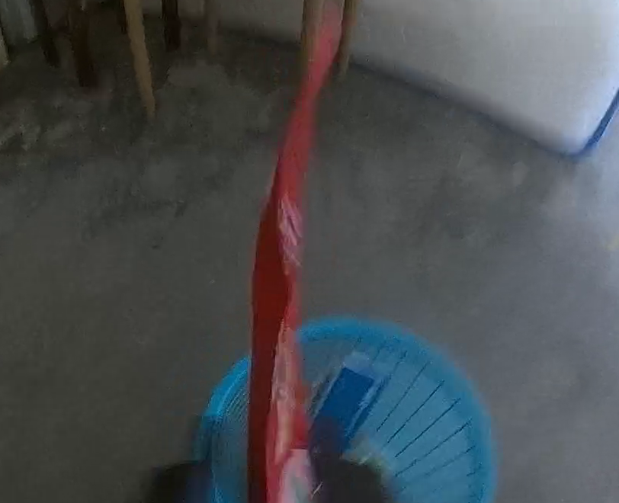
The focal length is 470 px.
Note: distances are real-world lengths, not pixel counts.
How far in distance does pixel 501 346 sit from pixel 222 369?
0.432 metres

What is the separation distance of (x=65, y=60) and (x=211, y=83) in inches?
18.97

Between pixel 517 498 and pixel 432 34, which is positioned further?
pixel 432 34

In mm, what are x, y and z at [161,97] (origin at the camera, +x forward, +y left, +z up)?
(1023, 336, 370)

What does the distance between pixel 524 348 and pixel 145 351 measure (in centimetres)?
58.7

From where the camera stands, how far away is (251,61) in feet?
3.792

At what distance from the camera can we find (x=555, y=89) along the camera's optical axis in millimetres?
996

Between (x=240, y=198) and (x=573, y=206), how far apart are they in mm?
731

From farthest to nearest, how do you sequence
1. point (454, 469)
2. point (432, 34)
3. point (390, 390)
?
1. point (432, 34)
2. point (390, 390)
3. point (454, 469)

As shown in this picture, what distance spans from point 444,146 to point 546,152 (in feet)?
1.001

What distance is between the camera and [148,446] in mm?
536

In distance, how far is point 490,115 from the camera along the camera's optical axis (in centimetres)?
112.2

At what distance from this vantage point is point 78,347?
612mm

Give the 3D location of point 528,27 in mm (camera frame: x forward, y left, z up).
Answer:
(922, -517, 537)

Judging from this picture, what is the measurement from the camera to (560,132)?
106.5 centimetres

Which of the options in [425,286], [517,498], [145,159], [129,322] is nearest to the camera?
[517,498]

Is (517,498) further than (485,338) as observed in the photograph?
No

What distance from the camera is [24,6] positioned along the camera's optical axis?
41.99 inches

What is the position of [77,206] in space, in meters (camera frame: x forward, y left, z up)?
(0.787, 0.422, 0.093)

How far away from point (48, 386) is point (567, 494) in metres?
0.774

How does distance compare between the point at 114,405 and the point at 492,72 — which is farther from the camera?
the point at 492,72

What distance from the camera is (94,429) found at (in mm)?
538

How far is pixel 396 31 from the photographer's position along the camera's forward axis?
3.515 ft
